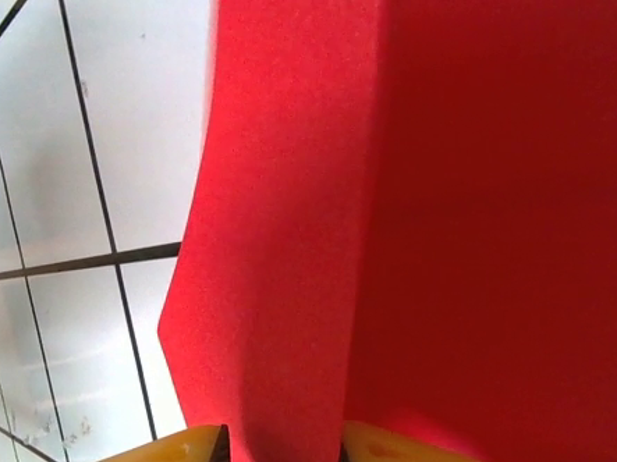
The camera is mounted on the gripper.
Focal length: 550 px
<question>please estimate depth for the red paper near (489, 255)</question>
<answer>Approximately 88 mm.</answer>
<question>The point at (194, 60) or the point at (573, 188), farther from camera?</question>
<answer>The farther one is the point at (194, 60).</answer>
<question>Next, the distance between the point at (280, 344) and the red paper near (489, 255).</question>
<answer>Roughly 37 mm in a straight line.</answer>
<question>how about the point at (117, 256), is it farther than 400 mm from the camera</question>
<answer>no</answer>
<question>What depth does the camera see the point at (205, 27) at?</question>
<answer>Around 126 mm.</answer>
<question>Not the pixel distance, the real one: how far is the point at (205, 27) from the point at (194, 60)?</question>
<answer>Best guess: 9 mm.</answer>
